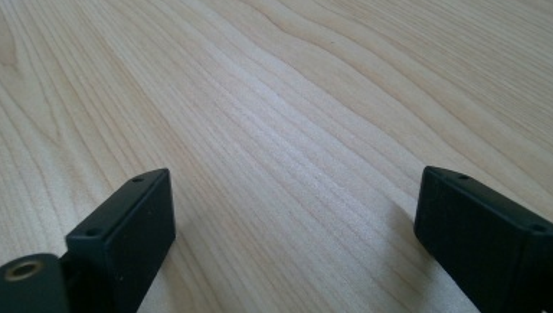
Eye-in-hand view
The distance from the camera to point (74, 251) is 2.1in.
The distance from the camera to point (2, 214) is 4.0in.
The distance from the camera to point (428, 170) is 3.3in.
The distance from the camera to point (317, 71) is 5.4in.
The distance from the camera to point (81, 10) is 6.1in.
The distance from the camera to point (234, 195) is 4.2in.
